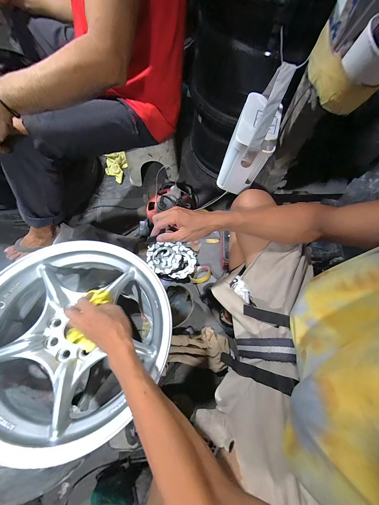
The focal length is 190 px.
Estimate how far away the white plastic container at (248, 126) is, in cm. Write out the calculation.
Endpoints: (283, 62), (234, 194)
True span ≈ 37.0 cm
Apparent span = √((283 − 234)² + (194 − 62)²) = 141 px
Distance from the camera = focal length × true span ÷ apparent span = 190 × 37.0 ÷ 141 = 49.9 cm
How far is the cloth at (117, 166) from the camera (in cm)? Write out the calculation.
Endpoints: (119, 152), (119, 184)
True span ≈ 15.8 cm
Apparent span = 184 − 152 = 32 px
Distance from the camera = focal length × true span ÷ apparent span = 190 × 15.8 ÷ 32 = 93.8 cm
